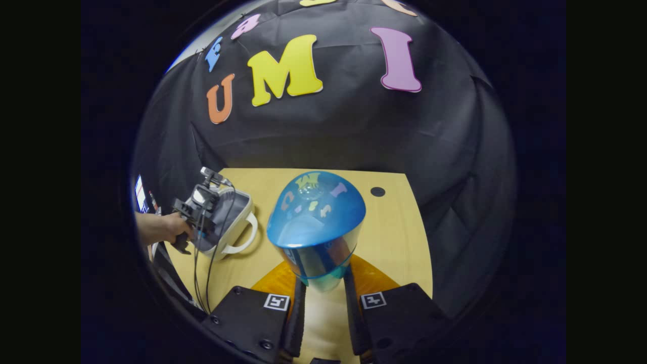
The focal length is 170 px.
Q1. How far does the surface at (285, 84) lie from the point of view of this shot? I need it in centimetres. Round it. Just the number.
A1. 50

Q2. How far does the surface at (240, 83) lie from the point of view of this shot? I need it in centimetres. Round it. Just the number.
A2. 51

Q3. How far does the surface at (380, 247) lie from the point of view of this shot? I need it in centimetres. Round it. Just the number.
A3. 38

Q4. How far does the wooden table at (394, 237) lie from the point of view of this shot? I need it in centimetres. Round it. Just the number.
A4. 40

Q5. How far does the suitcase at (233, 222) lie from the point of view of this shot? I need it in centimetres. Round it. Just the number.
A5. 43

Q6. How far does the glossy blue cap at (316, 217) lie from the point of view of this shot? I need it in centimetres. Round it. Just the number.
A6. 7

